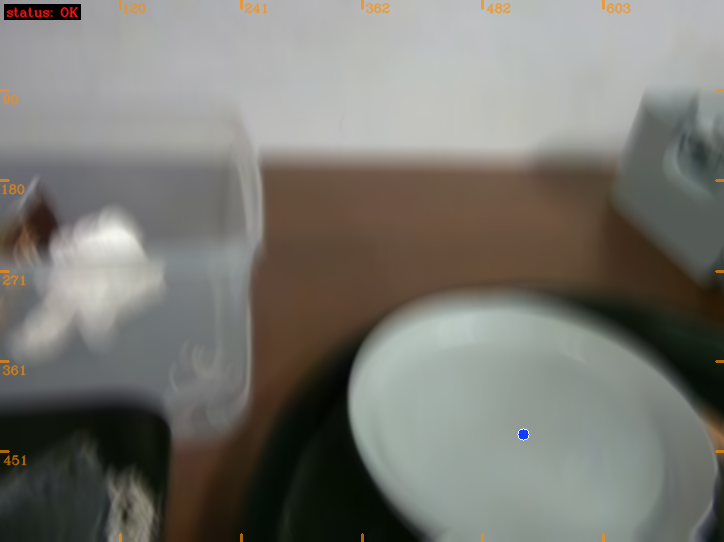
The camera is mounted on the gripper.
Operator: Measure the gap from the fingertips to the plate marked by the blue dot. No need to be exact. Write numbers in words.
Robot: Ten inches.
